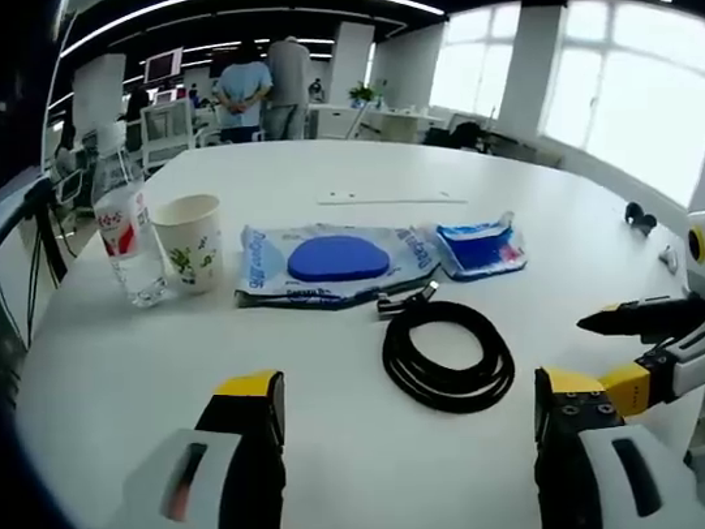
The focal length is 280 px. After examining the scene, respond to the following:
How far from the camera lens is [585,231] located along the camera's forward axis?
1.587 ft

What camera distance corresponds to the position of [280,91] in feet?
6.89

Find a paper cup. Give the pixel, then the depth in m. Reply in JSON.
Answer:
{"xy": [190, 240], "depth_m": 0.219}

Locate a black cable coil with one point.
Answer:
(446, 355)

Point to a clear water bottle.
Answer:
(127,243)

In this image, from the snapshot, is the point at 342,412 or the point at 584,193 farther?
the point at 584,193

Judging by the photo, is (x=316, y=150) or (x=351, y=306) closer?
(x=351, y=306)

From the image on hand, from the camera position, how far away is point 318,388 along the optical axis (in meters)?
0.19

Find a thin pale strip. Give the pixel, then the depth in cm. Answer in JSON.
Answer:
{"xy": [386, 200], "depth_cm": 48.9}

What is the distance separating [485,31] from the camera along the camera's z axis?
240.6 cm

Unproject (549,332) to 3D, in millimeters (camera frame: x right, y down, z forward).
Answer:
(203, 75, 230)

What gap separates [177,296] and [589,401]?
326 millimetres

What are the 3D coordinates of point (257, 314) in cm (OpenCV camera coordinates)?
(-8.9, 4.6, 24.1)

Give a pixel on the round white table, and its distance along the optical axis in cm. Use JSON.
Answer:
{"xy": [348, 484], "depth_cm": 12.8}

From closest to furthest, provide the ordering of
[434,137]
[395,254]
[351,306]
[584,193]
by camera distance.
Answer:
[351,306], [395,254], [584,193], [434,137]

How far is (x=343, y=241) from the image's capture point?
32.7cm

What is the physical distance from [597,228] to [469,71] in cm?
368.5

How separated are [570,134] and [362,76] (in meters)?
4.27

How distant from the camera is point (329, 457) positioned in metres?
0.14

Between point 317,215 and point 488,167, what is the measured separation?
73.5cm

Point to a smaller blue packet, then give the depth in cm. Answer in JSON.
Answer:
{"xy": [478, 249], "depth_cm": 32.1}

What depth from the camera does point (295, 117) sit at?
2349mm

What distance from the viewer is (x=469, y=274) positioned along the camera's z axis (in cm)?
30.0
